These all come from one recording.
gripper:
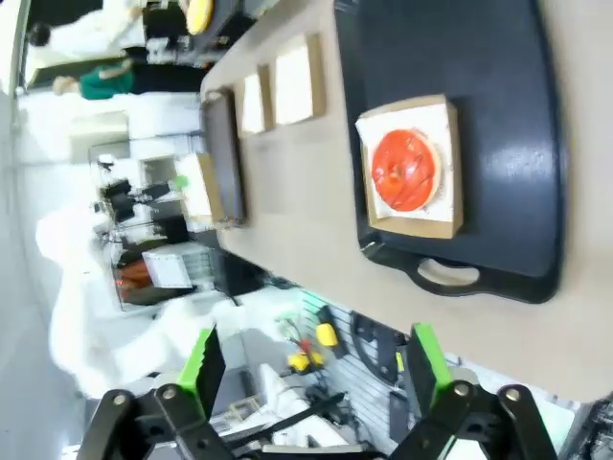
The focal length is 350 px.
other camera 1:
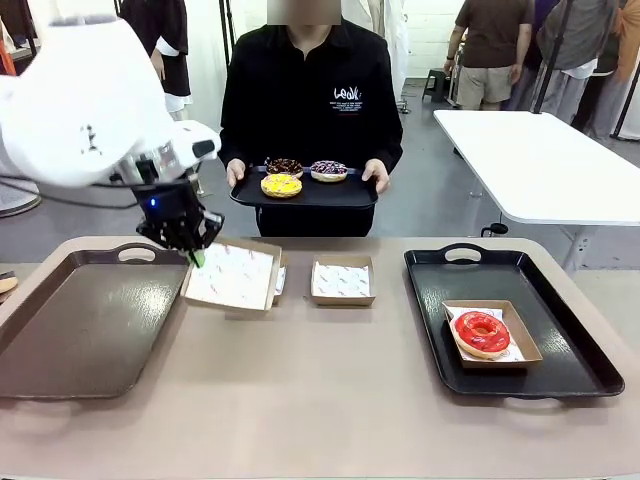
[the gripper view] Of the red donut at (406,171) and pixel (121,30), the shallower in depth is the red donut at (406,171).
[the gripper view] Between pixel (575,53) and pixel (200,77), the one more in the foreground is pixel (575,53).
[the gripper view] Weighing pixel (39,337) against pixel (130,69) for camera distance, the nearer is pixel (130,69).
